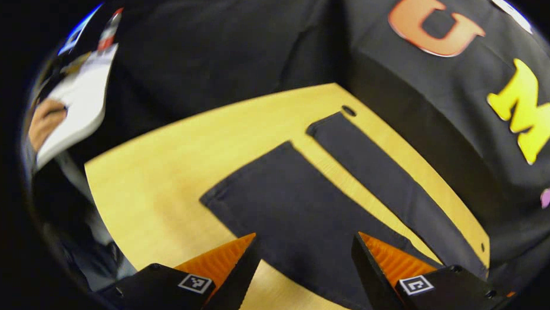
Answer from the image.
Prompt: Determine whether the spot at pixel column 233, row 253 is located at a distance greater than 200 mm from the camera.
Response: no

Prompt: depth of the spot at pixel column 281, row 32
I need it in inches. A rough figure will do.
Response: 23 in

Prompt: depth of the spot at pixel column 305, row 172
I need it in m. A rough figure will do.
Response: 0.29 m

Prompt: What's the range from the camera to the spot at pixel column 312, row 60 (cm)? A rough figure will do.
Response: 68 cm

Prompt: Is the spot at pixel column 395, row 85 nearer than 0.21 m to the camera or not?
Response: no

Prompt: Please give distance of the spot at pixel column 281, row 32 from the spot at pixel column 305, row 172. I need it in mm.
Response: 640 mm

